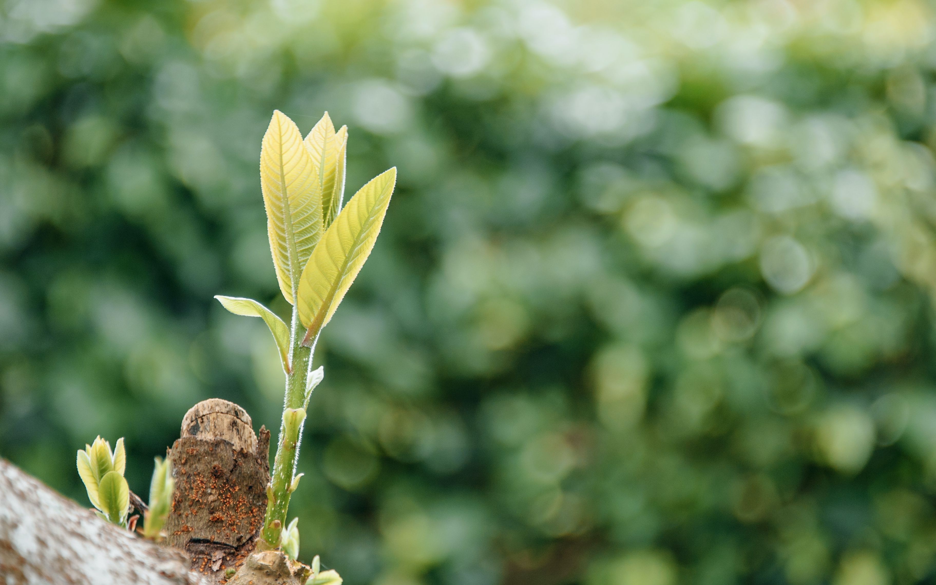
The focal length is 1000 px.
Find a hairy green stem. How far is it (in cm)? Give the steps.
Pixel: (287, 438)
Opposite edges: (272, 547), (297, 311)
Apparent span = sqrt((297 - 272)^2 + (547 - 311)^2) = 237 px
Actual span: about 6.4 cm
Distance from the camera = focal length * actual span / apparent span = 1000 * 6.4 / 237 = 27.0 cm
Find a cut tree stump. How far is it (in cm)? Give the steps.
Pixel: (218, 488)
Opposite edges: (212, 581), (224, 400)
Apparent span = sqrt((224 - 212)^2 + (581 - 400)^2) = 181 px
Actual span: about 5.3 cm
Distance from the camera = focal length * actual span / apparent span = 1000 * 5.3 / 181 = 29.3 cm
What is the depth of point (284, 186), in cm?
27.5
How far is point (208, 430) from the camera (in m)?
0.291
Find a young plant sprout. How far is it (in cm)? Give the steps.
Pixel: (309, 271)
Opposite edges: (279, 545), (327, 114)
Apparent span = sqrt((327 - 279)^2 + (545 - 114)^2) = 434 px
Actual span: about 11.9 cm
Distance from the camera = focal length * actual span / apparent span = 1000 * 11.9 / 434 = 27.4 cm
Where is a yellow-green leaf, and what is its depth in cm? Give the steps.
Pixel: (288, 200)
Opposite edges: (281, 112), (294, 301)
Apparent span = sqrt((294 - 281)^2 + (301 - 112)^2) = 189 px
Actual span: about 5.3 cm
Distance from the camera = focal length * actual span / apparent span = 1000 * 5.3 / 189 = 28.0 cm
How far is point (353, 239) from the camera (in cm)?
26.9
